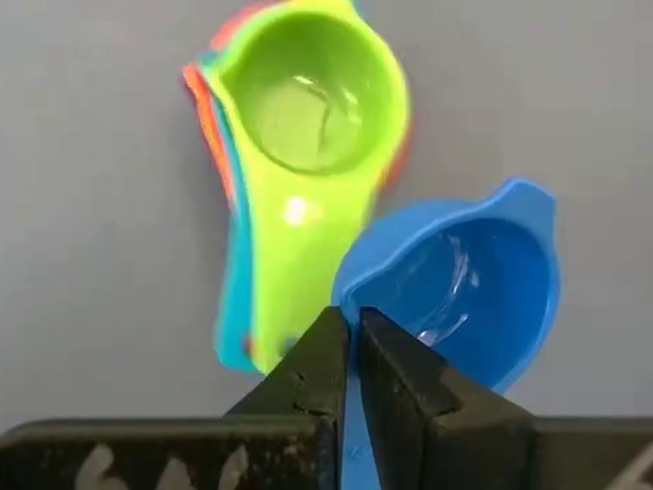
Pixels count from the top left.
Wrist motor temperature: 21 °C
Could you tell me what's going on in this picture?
A dark two-fingered gripper is over a grey surface with several brightly coloured plastic scoops or measuring cups, some of them stacked together.
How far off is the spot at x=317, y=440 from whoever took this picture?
roughly 36 mm
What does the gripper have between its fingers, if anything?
The handle of a blue cup.
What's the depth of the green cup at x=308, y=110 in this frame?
roughly 186 mm
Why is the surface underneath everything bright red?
It's actually grey, not red.
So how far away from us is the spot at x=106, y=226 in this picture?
roughly 193 mm
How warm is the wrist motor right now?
The wrist motor is at 21 °C.
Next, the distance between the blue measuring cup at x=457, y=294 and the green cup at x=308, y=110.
roughly 100 mm
